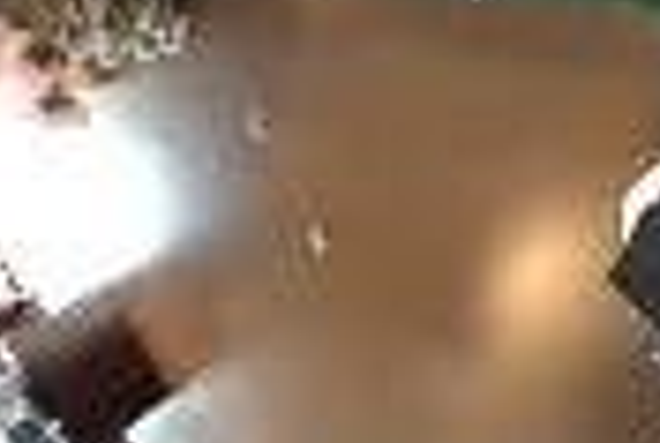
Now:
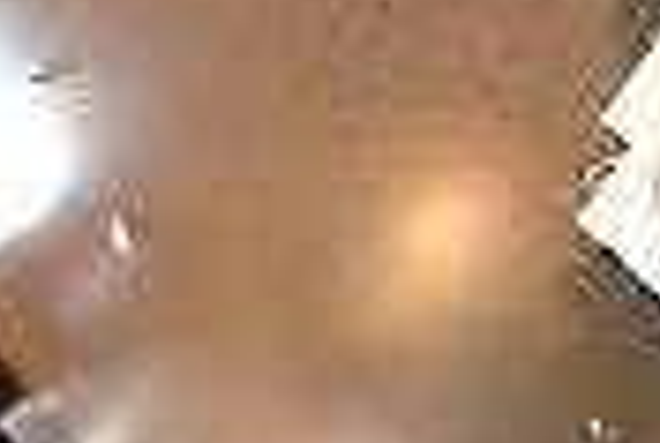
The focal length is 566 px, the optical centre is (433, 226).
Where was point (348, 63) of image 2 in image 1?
[488, 121]
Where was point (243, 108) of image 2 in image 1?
[418, 148]
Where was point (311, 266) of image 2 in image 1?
[455, 252]
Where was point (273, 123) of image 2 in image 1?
[438, 157]
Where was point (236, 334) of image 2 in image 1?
[392, 310]
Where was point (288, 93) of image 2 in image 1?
[449, 139]
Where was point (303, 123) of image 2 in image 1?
[458, 157]
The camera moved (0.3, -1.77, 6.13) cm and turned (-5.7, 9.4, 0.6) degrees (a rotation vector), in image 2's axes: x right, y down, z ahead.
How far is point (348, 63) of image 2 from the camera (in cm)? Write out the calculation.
In image 1: (488, 121)
Lens distortion: small
Without the rotation = (488, 121) rotated by (5.7, -9.4, -0.6) degrees = (394, 62)
Disparity in x = 394 - 348 = 46 px
Pixels from centre = 394 - 433 = -39 px
Depth = (focal length * move right - pixels from centre * move ahead) / disparity = (566 * 0.3 - (-39) * 6.13) / 46 = (169.8 - (-239.07)) / 46 = 408.87 / 46 = 8.9 cm
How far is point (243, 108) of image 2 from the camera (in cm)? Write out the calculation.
In image 1: (418, 148)
Lens distortion: too large to triangulate
Depth: about 10.2 cm
